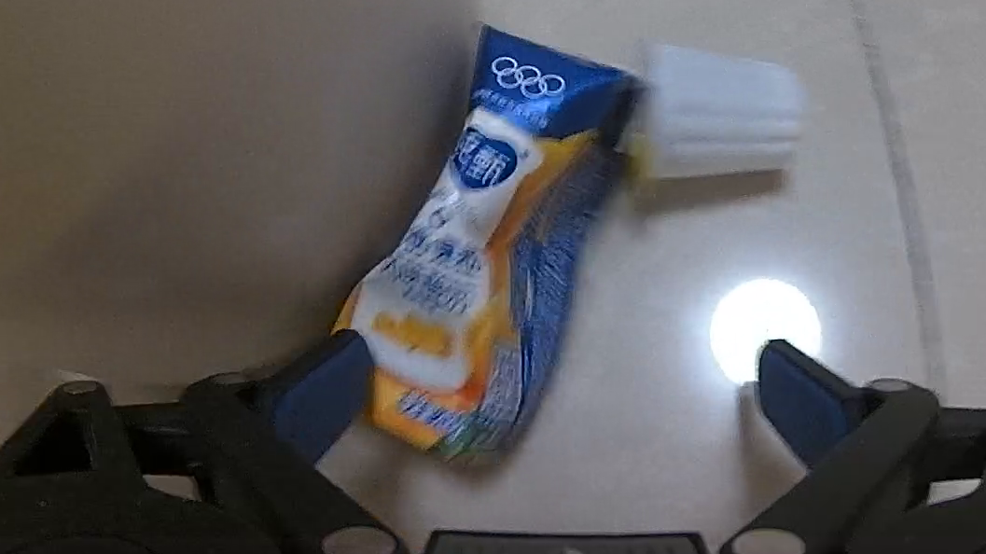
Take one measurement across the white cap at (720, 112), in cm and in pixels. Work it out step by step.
Real size ≈ 3.3 cm
Edge pixels: (713, 175), (728, 56)
Size in the image = sqrt((728 - 713)^2 + (175 - 56)^2) = 120 px
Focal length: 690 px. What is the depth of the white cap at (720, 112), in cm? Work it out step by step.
Depth = focal length * real size / size in the image = 690 * 3.3 / 120 = 19.0 cm
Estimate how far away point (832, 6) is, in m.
0.219
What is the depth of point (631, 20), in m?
0.228
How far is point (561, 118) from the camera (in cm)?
16.4
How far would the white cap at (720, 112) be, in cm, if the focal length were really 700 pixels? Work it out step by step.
Depth = focal length * real size / size in the image = 700 * 3.3 / 120 = 19.2 cm
